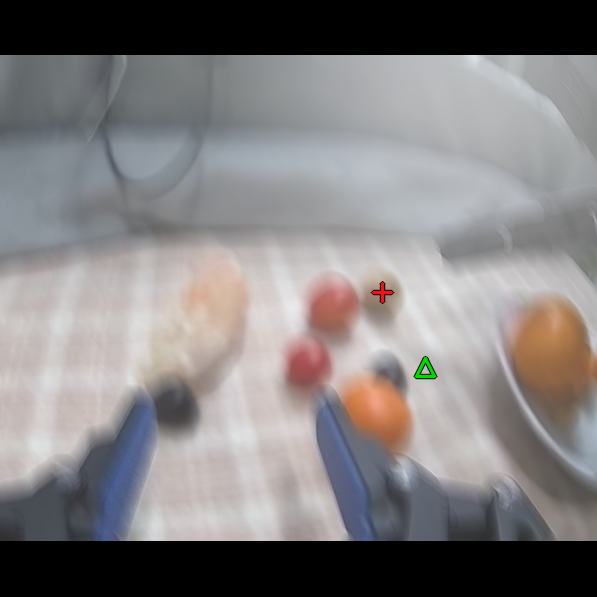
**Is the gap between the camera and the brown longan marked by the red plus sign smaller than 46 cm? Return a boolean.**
true

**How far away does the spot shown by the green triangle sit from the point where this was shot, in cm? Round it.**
about 23 cm

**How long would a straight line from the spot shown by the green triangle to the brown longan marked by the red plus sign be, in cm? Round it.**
about 6 cm

